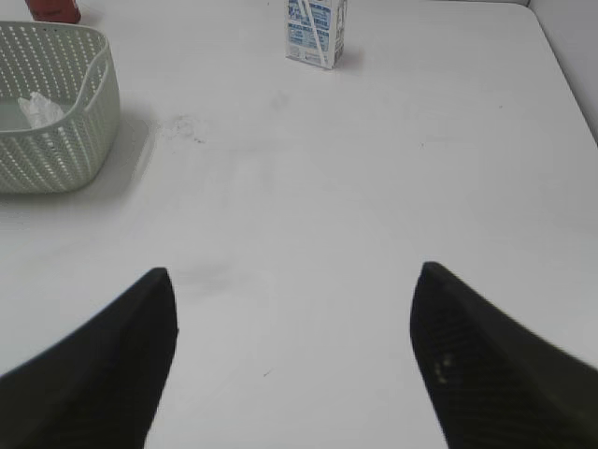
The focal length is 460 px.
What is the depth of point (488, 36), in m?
0.536
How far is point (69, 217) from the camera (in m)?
0.382
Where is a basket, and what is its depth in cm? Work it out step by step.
Pixel: (61, 61)
Endpoints: (59, 24), (59, 191)
Size in the image = 191 - 24 = 167 px
Real size ~ 15.5 cm
Depth = focal length * real size / size in the image = 460 * 15.5 / 167 = 42.7 cm
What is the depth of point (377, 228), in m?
0.370
